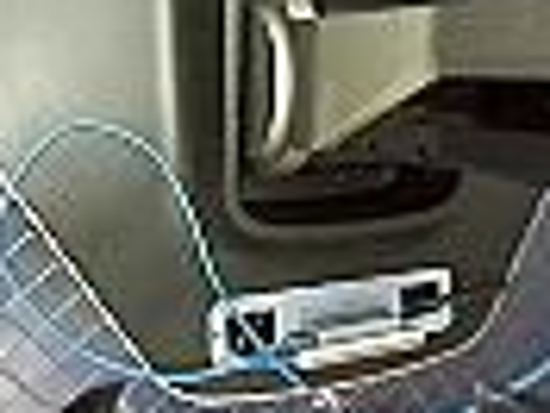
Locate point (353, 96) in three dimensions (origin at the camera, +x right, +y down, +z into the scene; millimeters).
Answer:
(38, -55, 290)

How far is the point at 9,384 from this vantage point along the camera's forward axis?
2.166ft

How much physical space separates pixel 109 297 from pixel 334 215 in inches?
6.91

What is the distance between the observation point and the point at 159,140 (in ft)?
1.24

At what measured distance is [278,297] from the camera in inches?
16.97

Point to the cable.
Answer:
(90,128)

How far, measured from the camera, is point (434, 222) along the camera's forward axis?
493mm

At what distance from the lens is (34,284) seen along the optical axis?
64.9cm

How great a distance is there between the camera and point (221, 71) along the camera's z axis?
0.36 m

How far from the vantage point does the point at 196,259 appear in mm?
399

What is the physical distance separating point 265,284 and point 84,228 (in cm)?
14.3

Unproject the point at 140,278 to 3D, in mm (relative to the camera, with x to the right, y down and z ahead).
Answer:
(-93, 50, 382)

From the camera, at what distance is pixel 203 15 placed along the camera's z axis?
1.194 ft

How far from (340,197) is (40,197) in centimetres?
23.6

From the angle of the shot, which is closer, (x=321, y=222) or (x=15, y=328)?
(x=321, y=222)

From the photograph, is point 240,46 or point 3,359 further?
point 3,359

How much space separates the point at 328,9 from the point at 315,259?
190 millimetres

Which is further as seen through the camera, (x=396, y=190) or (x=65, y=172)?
(x=396, y=190)
